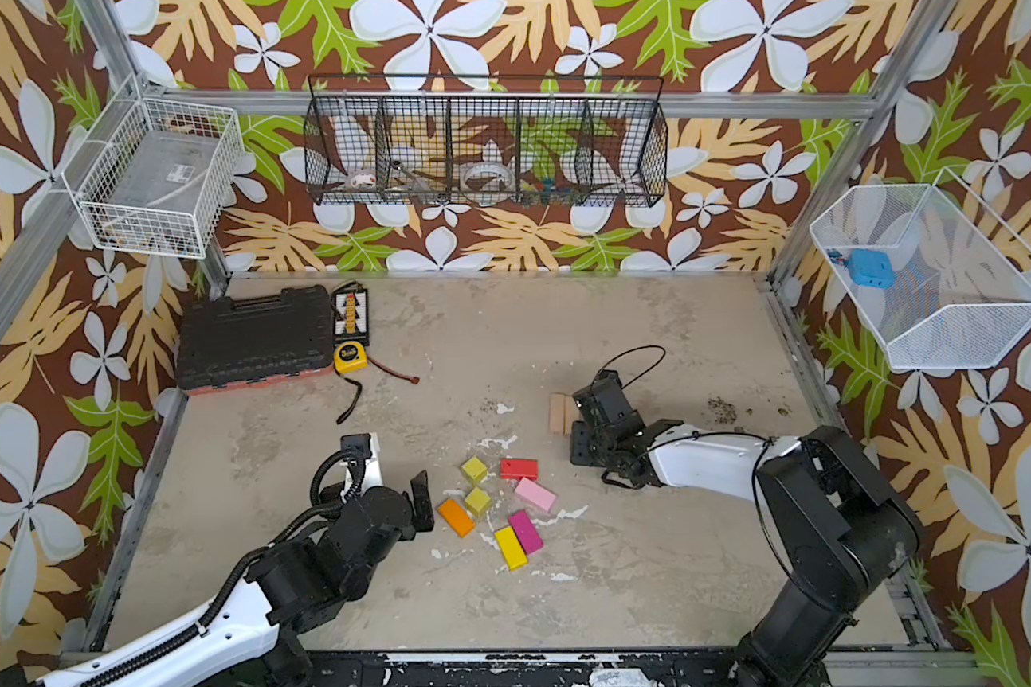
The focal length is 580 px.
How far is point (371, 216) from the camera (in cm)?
115.3
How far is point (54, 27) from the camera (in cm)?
77.7
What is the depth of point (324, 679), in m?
0.76
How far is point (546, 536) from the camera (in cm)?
88.7
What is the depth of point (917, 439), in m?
0.88
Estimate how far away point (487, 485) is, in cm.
93.5
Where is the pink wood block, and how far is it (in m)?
(527, 489), 0.922 m
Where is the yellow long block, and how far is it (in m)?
(511, 548), 0.871 m
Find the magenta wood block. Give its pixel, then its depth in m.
(531, 539), 0.879 m
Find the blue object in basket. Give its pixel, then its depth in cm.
(868, 266), 87.6 cm
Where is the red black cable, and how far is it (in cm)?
(412, 378), 106.6 cm
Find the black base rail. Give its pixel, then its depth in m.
(661, 684), 0.760 m
